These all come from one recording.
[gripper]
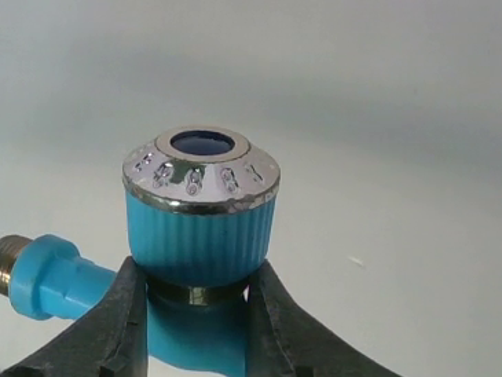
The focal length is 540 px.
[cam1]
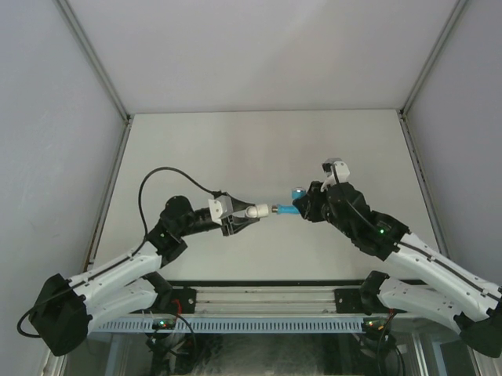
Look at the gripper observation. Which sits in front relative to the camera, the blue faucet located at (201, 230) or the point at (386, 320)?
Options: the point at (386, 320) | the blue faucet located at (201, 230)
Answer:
the blue faucet located at (201, 230)
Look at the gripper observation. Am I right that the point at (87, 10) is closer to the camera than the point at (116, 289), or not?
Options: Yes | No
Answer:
No
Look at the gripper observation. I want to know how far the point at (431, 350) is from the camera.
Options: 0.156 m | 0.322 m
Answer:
0.322 m
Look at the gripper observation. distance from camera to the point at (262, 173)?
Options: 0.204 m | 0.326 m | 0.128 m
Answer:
0.128 m
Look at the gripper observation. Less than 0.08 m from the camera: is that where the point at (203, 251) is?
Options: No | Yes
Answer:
No
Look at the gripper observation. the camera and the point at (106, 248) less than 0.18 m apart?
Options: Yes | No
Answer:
No
